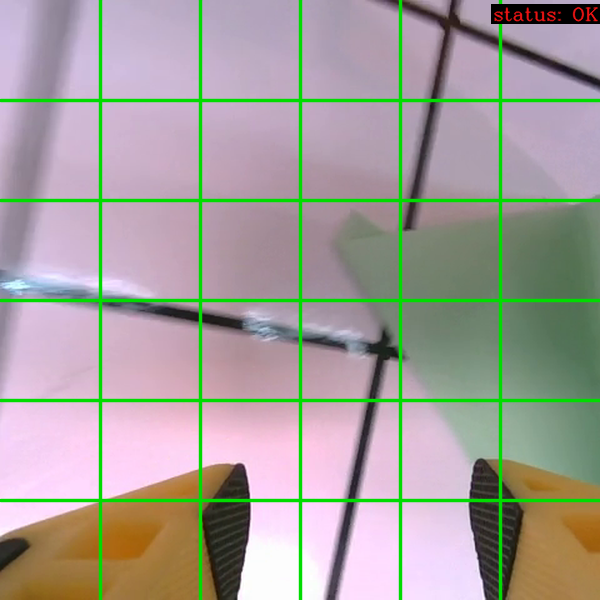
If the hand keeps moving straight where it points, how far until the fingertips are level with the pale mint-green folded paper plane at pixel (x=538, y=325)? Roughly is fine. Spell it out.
Seventy-five millimetres.
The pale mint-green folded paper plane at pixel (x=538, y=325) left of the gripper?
No.
